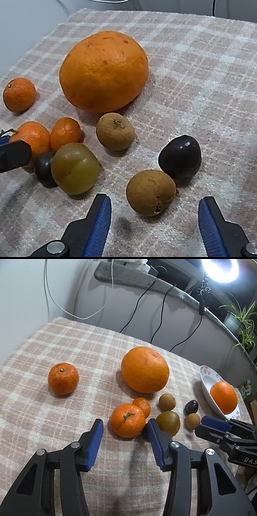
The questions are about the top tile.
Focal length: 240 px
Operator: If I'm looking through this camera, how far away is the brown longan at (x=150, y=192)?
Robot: The brown longan at (x=150, y=192) sits about 0.13 m away.
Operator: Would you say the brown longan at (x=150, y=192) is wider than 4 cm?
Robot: No.
